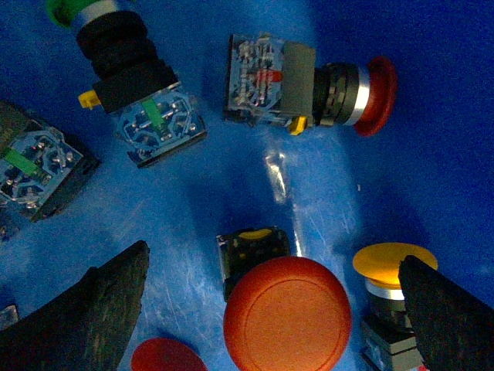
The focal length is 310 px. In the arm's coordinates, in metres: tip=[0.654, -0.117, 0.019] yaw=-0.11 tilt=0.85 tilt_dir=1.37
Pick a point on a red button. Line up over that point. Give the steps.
Red button: at (286, 315)
Spot straight below the gripper: (272, 253)
Gap right in the picture ~ 0.002 m
Gap up in the picture ~ -0.019 m
Picture right, in the arm's axes = (cos(yaw), sin(yaw)) = (cos(-0.11), sin(-0.11)) = (0.994, -0.110)
Picture up, in the arm's axes = (-sin(yaw), cos(yaw)) = (0.110, 0.994)
Move = gap right * picture right + gap up * picture up = 0.002 * (0.994, -0.110) + (-0.019) * (0.110, 0.994) = (0.000, -0.019) m
Goal = tip + move = (0.654, -0.117) + (0.000, -0.019) = (0.654, -0.136) m
Distance to move = sqrt(0.000**2 + (-0.019)**2) = 0.019 m
Lined up to begin with (within 0.02 m)? 0.019 < 0.02, so yes
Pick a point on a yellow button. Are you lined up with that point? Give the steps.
Yellow button: at (393, 267)
Spot straight below the gripper: (272, 253)
Gap right in the picture ~ 0.064 m
Gap up in the picture ~ -0.001 m
Picture right, in the arm's axes = (cos(yaw), sin(yaw)) = (cos(-0.11), sin(-0.11)) = (0.994, -0.110)
Picture up, in the arm's axes = (-sin(yaw), cos(yaw)) = (0.110, 0.994)
Move = gap right * picture right + gap up * picture up = 0.064 * (0.994, -0.110) + (-0.001) * (0.110, 0.994) = (0.064, -0.008) m
Goal = tip + move = (0.654, -0.117) + (0.064, -0.008) = (0.718, -0.125) m
Distance to move = sqrt(0.064**2 + (-0.008)**2) = 0.064 m
Lined up (within 0.02 m)? 0.064 >= 0.02, so no
